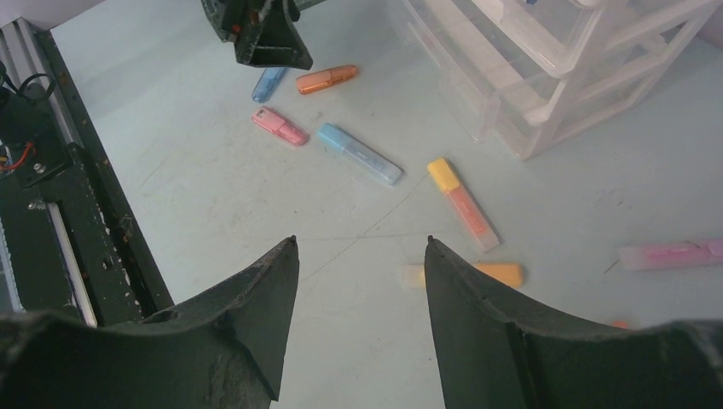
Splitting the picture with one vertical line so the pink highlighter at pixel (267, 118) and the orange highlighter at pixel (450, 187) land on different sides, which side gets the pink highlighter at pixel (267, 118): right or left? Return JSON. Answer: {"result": "left"}
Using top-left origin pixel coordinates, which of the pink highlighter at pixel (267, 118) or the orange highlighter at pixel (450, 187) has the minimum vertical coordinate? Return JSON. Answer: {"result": "the pink highlighter"}
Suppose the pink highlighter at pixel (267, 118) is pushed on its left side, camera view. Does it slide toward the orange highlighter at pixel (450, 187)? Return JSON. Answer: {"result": "yes"}
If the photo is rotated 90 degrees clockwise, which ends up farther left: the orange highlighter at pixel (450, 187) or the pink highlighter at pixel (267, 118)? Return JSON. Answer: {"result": "the orange highlighter"}
